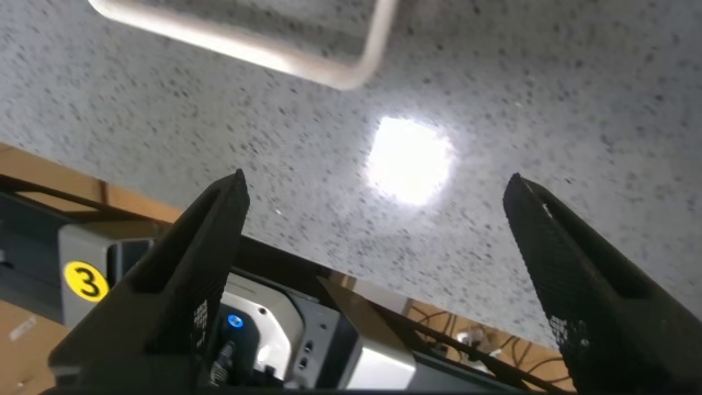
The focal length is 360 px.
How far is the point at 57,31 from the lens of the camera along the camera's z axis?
8.68 inches

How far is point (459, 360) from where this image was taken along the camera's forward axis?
0.331 m

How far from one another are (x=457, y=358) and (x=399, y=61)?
10.90 inches

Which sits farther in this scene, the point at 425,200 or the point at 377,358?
the point at 377,358

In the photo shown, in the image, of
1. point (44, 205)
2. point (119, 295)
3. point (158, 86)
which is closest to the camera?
point (119, 295)

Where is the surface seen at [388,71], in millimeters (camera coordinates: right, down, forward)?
(21, -68, 187)

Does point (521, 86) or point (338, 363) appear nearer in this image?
point (521, 86)

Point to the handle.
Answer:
(274,44)

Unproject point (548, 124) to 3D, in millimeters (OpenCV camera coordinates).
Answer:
(102, -39, 180)

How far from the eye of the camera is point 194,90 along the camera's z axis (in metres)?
0.218

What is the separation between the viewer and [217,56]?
0.205 metres

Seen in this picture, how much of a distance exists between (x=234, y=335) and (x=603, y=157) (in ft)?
1.158

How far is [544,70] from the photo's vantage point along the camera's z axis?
0.170m

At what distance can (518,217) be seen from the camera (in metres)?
0.118

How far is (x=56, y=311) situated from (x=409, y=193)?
42.2 centimetres

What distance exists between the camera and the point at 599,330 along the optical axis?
0.077m

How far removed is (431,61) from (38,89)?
10.44 inches

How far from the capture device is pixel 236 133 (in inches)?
8.85
